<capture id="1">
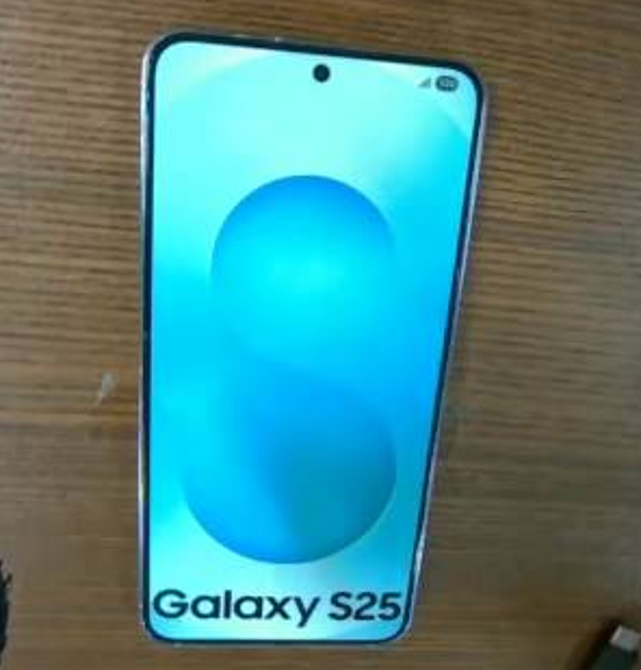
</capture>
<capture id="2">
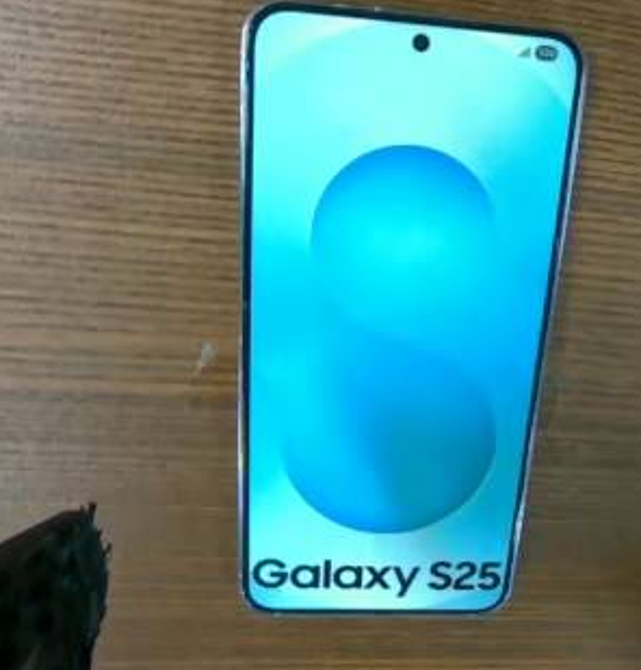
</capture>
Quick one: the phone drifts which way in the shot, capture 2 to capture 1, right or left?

left

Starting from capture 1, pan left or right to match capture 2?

left

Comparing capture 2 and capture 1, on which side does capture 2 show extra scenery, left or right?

left

